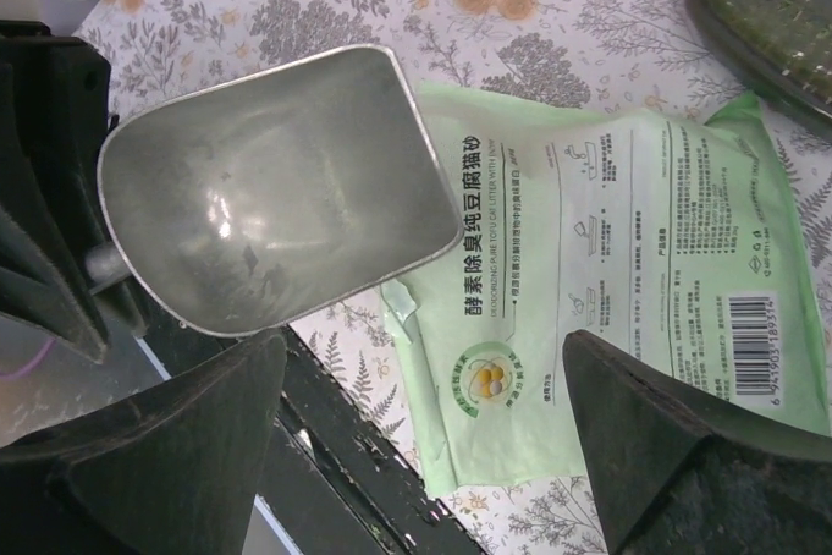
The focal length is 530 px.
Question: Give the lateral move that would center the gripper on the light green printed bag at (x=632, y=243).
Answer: Right 13.1 cm

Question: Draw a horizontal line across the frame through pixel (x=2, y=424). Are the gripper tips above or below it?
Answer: Above

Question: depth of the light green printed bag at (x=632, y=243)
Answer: 33.5 cm

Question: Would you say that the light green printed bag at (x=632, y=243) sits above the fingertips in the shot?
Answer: Yes

